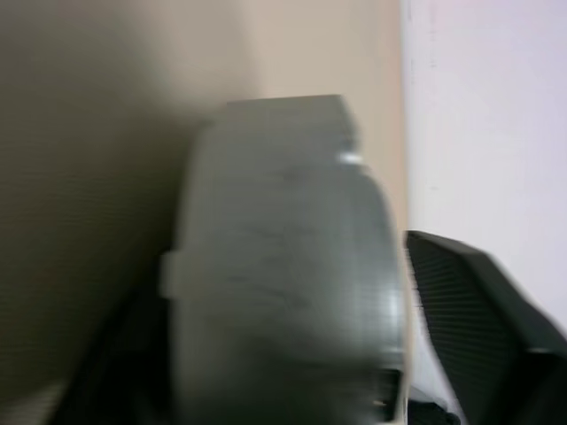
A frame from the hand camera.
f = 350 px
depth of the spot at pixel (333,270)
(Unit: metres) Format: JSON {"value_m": 0.060}
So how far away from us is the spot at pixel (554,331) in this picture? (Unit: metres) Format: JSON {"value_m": 0.062}
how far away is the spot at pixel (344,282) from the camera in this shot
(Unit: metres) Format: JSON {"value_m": 0.060}
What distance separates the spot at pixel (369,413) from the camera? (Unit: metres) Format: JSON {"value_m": 0.060}
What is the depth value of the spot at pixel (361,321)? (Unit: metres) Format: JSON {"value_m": 0.060}
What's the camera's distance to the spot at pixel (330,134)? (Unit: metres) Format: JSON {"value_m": 0.073}
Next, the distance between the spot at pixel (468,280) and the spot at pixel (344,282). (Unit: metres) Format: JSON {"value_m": 0.030}
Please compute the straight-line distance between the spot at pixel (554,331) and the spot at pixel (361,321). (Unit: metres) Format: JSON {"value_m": 0.035}
